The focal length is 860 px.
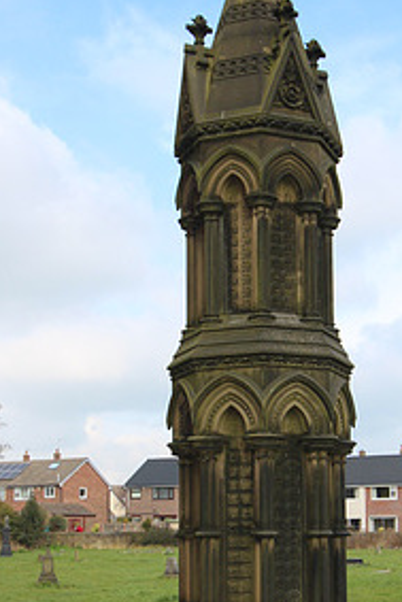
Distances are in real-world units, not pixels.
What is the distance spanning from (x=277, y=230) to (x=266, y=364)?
4.26 ft

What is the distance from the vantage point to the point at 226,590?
6973mm

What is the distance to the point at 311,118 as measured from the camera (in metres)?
7.90

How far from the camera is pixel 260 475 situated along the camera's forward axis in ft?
23.2

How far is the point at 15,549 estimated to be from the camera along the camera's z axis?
151 ft

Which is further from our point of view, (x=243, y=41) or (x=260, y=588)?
(x=243, y=41)

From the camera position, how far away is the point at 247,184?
7728 mm

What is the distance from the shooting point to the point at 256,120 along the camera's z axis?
775 centimetres

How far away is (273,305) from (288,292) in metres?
0.19

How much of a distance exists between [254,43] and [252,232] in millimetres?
1770

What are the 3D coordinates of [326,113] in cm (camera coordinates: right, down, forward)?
(118, -171, 827)

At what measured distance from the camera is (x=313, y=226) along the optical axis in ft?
25.9

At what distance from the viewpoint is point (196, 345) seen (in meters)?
7.57

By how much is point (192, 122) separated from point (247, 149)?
2.05ft

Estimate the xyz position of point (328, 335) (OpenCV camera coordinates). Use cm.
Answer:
(116, 31, 776)

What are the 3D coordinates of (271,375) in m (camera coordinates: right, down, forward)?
(0.60, 0.63, 7.27)

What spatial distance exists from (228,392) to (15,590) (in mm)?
19585

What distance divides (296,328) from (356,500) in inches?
2588

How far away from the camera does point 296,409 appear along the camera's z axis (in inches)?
287
